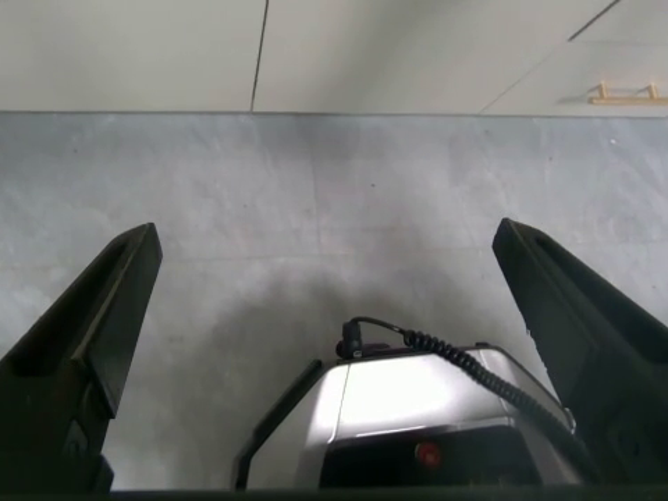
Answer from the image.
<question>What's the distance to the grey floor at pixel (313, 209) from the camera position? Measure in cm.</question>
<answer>81.4 cm</answer>
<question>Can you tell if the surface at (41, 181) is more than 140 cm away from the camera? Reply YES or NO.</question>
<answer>NO</answer>
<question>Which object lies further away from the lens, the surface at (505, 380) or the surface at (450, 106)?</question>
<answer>the surface at (450, 106)</answer>
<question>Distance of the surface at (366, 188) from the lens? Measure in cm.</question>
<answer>84.6 cm</answer>
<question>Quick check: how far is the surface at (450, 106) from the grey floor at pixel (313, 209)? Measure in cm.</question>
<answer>28.3 cm</answer>
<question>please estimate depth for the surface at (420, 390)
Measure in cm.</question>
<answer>56.5 cm</answer>
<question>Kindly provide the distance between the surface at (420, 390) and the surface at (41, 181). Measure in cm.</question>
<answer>65.8 cm</answer>
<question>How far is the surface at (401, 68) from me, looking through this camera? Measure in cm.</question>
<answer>62.7 cm</answer>
